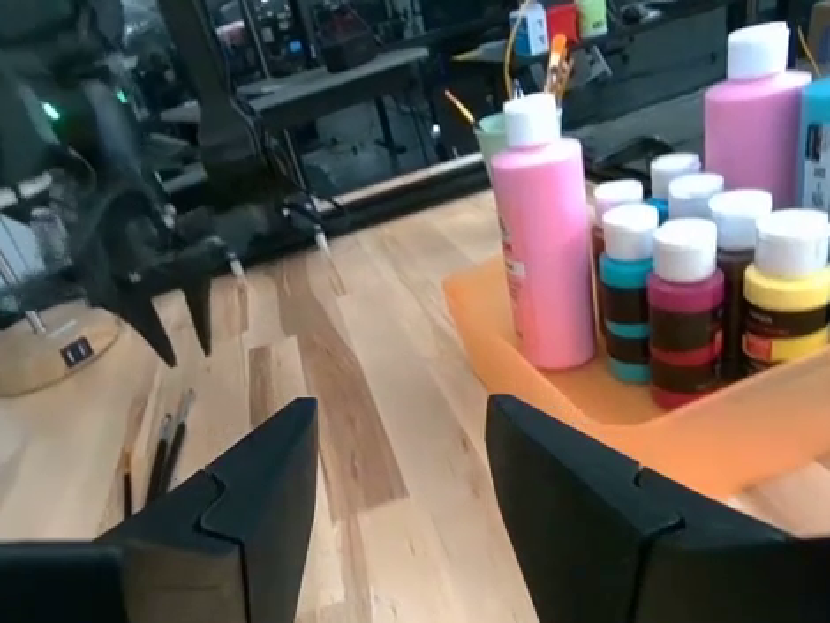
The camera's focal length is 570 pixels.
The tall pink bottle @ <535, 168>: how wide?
4.3 centimetres
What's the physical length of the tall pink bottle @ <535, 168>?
16.4 centimetres
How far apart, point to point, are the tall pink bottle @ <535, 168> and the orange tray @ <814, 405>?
16.5 centimetres
